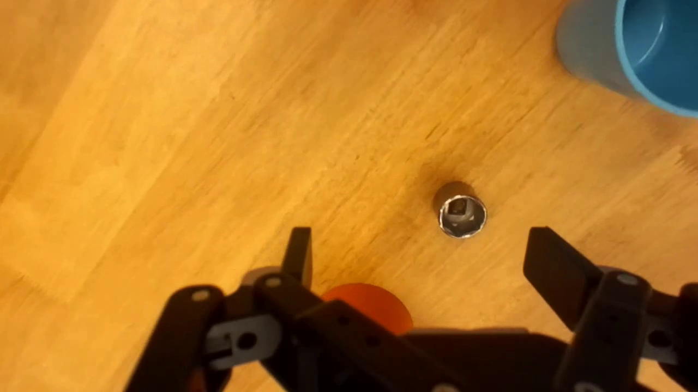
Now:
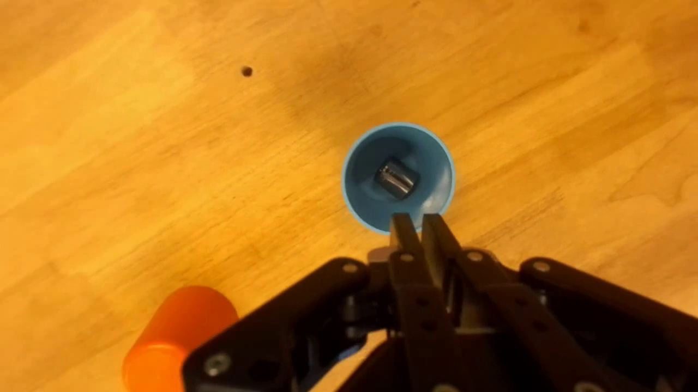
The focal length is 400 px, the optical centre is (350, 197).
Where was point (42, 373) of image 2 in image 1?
out of view
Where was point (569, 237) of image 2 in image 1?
out of view
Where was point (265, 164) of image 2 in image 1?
[378, 100]
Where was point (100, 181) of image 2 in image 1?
[178, 196]
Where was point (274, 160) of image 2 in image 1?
[389, 90]
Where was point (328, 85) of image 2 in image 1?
out of view
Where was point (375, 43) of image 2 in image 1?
out of view
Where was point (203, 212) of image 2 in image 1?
[315, 196]
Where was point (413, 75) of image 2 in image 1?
out of view
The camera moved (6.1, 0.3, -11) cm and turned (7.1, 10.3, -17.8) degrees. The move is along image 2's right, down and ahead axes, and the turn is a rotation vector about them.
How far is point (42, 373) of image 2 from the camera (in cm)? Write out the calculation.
Match in image 1: out of view, so can't triangulate
Estimated depth ≈ 38.7 cm
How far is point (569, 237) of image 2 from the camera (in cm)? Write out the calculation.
Match in image 1: out of view, so can't triangulate
Estimated depth ≈ 36.4 cm
